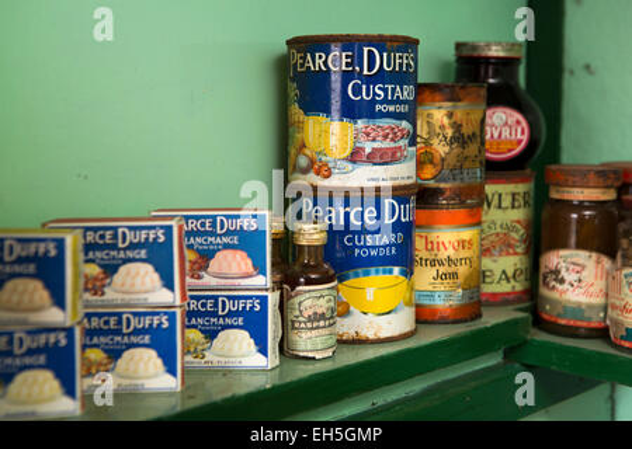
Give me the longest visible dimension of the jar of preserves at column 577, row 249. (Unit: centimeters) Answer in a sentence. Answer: Tip to tip, the jar of preserves at column 577, row 249 measures about 14.0 centimeters.
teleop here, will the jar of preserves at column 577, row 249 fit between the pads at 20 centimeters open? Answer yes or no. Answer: yes
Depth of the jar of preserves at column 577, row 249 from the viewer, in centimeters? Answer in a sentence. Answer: The jar of preserves at column 577, row 249 lies at roughly 97.8 centimeters from the camera.
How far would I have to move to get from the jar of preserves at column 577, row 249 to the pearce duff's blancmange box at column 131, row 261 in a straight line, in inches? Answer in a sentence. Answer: As the crow flies, the jar of preserves at column 577, row 249 to the pearce duff's blancmange box at column 131, row 261 is 15.2 inches.
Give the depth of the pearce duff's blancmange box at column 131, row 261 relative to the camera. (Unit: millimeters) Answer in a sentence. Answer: Seen from the camera, the pearce duff's blancmange box at column 131, row 261 lies at a depth of 795 millimeters.
